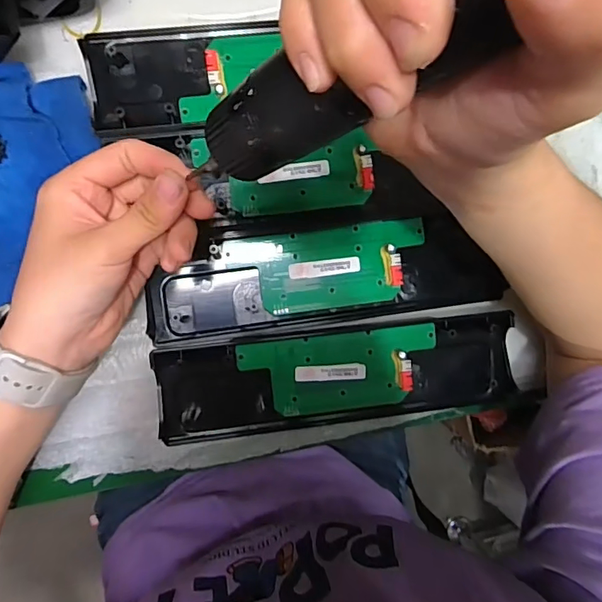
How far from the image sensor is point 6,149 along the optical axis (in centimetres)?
30.3

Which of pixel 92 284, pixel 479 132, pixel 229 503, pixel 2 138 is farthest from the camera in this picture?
pixel 229 503

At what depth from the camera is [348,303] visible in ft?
1.082

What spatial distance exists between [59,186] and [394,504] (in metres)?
0.422

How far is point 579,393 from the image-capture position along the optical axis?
0.281m

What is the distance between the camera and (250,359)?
12.54 inches

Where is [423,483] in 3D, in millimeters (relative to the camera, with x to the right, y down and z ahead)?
(300, 448, 1157)

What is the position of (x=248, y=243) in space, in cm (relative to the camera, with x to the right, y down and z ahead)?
(-3.6, -3.9, 32.0)

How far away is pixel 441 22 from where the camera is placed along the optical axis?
4.22 inches

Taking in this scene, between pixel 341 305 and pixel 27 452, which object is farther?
pixel 341 305

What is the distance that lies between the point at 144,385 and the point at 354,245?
172mm

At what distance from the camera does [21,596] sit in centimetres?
103.6

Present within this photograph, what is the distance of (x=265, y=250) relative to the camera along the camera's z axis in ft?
1.049

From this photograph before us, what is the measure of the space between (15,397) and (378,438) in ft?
1.273

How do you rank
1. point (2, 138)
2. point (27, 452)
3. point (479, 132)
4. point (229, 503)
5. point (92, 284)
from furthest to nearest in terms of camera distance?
point (229, 503) > point (2, 138) > point (27, 452) > point (92, 284) > point (479, 132)

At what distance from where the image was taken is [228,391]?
32.4cm

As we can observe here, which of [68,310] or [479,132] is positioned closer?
[479,132]

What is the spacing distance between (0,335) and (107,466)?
13.2 centimetres

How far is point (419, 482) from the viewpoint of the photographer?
116.1 cm

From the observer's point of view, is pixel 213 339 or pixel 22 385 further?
pixel 213 339

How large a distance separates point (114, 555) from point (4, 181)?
14.53 inches

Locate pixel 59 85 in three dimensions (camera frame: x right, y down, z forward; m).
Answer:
(-0.150, -0.134, 0.294)

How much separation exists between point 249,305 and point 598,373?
220mm
